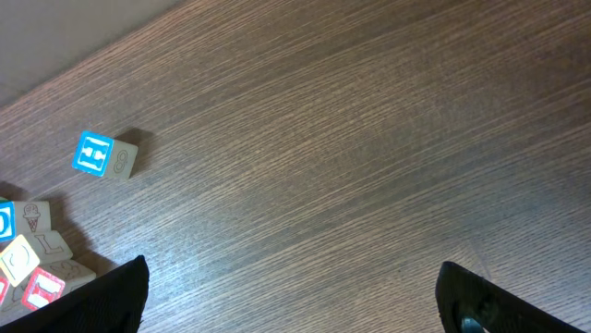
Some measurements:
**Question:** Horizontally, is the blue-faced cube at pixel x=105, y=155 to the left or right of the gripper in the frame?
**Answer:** left

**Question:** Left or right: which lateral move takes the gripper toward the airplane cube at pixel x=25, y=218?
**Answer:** left

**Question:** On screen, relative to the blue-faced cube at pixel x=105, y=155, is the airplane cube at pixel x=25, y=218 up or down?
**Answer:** down

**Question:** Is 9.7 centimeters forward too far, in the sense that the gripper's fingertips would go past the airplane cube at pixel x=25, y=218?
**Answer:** no

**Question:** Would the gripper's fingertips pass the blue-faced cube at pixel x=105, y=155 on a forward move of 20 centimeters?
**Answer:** yes

